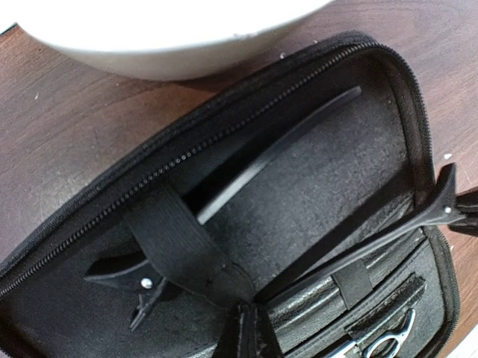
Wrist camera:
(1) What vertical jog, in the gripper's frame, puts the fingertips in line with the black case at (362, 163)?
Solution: It's 2.0in up.
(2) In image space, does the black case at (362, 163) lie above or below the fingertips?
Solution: In the photo, the black case at (362, 163) is above the fingertips.
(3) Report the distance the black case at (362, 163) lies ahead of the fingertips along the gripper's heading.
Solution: Something like 1.7in.
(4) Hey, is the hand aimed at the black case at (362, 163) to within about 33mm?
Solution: no
